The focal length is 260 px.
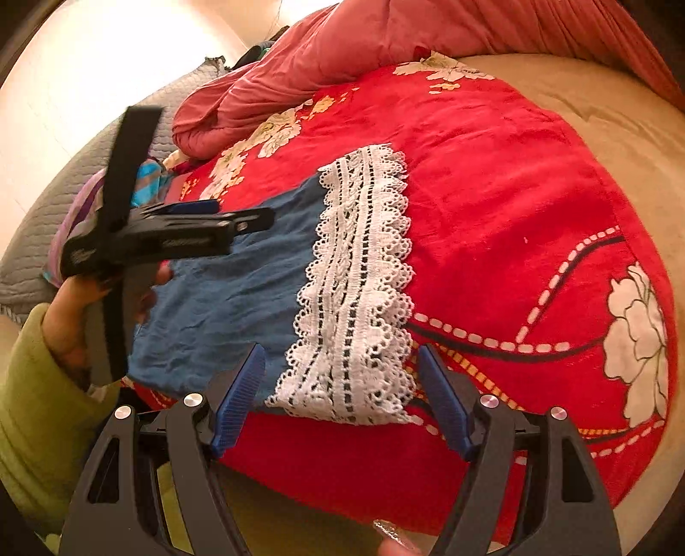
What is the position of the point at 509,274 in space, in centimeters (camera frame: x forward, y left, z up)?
(10.2, -7.6, 0.3)

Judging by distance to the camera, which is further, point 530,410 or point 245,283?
point 245,283

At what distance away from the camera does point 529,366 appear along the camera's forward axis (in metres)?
0.08

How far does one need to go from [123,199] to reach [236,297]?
0.12m

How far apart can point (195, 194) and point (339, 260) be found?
65.4 centimetres

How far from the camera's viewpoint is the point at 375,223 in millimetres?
148

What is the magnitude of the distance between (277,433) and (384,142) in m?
0.27

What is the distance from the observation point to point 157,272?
16.8 centimetres

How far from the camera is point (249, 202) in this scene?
34.5 cm

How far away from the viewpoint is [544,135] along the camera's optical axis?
13.1 centimetres

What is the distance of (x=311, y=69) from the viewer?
1.590 ft

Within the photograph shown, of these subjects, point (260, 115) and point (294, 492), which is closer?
point (294, 492)

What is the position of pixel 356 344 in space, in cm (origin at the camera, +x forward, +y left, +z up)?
(10.9, -0.7, -2.7)

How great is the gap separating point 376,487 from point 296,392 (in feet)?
0.20

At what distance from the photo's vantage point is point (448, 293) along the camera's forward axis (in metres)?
0.12

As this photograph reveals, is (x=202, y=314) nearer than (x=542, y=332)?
No

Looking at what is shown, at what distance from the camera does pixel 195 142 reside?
76.9cm

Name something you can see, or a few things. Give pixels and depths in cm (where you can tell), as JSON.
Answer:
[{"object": "blue pants", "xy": [223, 300], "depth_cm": 21.2}, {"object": "lace hem", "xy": [360, 282]}, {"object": "red floral blanket", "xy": [492, 180], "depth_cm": 13.4}]
